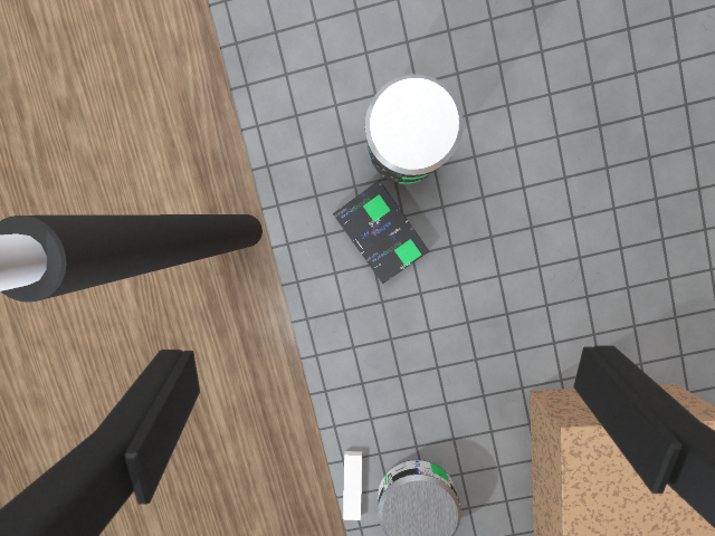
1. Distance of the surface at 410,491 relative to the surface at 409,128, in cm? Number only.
35.0
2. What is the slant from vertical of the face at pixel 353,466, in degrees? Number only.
90
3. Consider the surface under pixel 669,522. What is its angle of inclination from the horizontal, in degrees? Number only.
0
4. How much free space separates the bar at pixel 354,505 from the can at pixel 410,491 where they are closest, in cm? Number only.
1.8
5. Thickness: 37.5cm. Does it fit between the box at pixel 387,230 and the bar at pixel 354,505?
No.
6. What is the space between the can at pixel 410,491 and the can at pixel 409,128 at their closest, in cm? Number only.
29.2
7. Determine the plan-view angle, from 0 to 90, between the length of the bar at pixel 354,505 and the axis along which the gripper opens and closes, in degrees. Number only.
89
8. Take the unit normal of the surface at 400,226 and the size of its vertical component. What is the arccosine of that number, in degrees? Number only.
0
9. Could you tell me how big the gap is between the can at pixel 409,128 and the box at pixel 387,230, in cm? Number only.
0.5
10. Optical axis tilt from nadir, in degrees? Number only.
8
